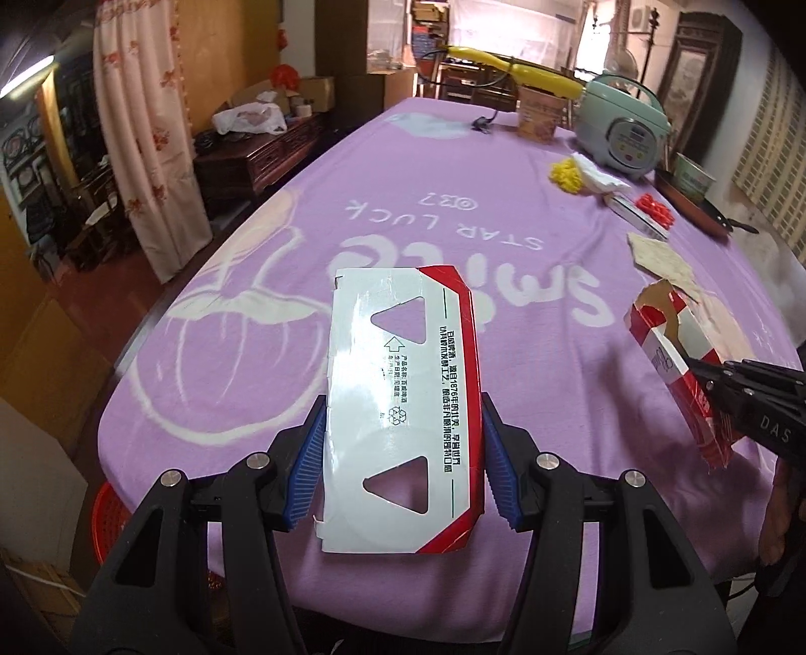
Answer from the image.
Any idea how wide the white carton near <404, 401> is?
I'd say 5.5cm.
